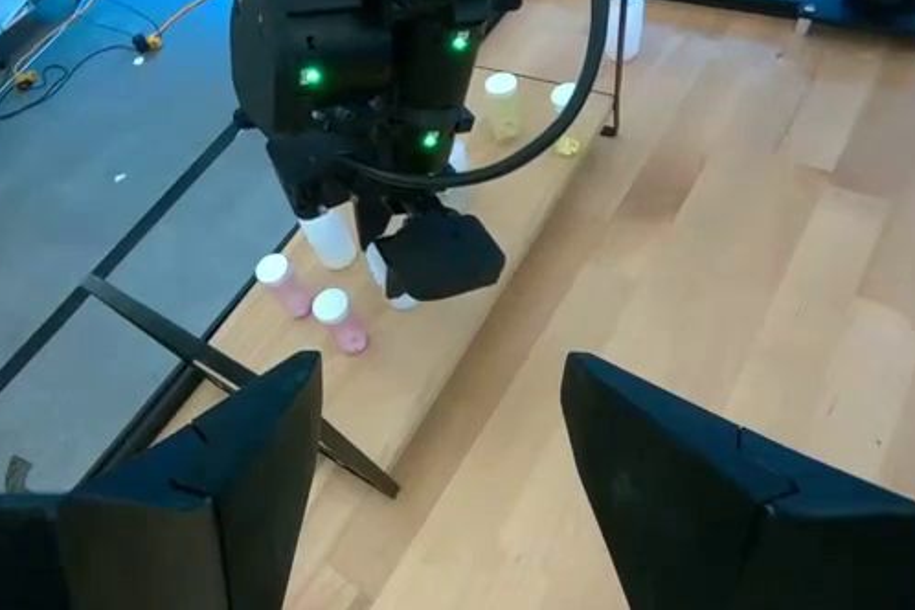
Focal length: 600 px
**Question:** The pink bottle near column 331, row 305 — how far ahead of the fingertips along the approach axis, in cm?
**Answer:** 30.1

**Question:** How far should you strafe to line up with the pink bottle near column 331, row 305, in cm?
**Answer:** 5.2 left

